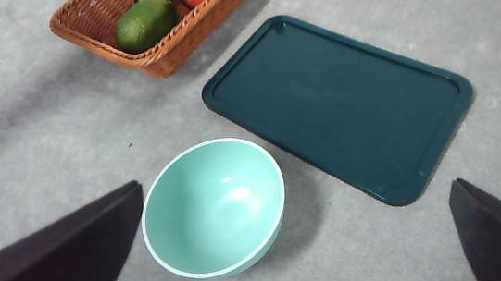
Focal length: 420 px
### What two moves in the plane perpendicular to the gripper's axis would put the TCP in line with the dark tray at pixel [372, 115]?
Right 7.8 centimeters, then down 10.4 centimeters

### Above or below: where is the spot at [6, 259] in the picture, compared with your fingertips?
Below

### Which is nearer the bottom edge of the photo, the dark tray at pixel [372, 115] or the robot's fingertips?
The robot's fingertips

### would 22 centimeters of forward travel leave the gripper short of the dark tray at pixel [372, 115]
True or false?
True

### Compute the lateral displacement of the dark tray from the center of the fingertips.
Right 7.8 centimeters

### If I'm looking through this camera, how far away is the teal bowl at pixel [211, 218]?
38.8 centimeters

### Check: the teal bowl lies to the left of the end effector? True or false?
True

